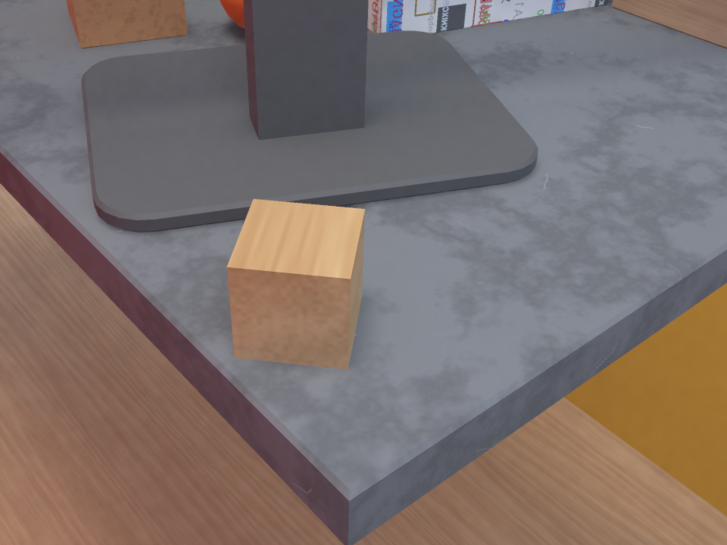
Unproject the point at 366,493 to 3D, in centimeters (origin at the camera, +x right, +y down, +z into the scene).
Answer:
(0.1, 7.3, 29.7)

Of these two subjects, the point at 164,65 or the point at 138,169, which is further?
the point at 164,65

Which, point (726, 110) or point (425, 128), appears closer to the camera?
point (425, 128)

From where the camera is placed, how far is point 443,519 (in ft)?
4.169

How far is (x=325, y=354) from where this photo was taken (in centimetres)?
33.3

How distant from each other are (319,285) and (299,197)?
10.7 cm

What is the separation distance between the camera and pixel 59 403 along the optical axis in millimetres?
1424

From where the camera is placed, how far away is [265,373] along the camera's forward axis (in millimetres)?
334

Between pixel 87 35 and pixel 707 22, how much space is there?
39.2cm

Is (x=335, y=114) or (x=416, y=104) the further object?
(x=416, y=104)

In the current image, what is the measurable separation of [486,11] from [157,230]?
0.299 metres

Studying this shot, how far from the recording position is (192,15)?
595 millimetres

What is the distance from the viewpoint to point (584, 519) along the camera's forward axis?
1278 millimetres

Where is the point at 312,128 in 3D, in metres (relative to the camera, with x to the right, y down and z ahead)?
(-0.026, -0.073, 0.454)

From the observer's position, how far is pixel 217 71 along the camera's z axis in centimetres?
50.8

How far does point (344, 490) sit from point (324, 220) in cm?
10.1

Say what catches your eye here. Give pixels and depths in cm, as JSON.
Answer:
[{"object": "block", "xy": [297, 283], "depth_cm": 31.4}]

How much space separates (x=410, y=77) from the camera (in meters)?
0.510
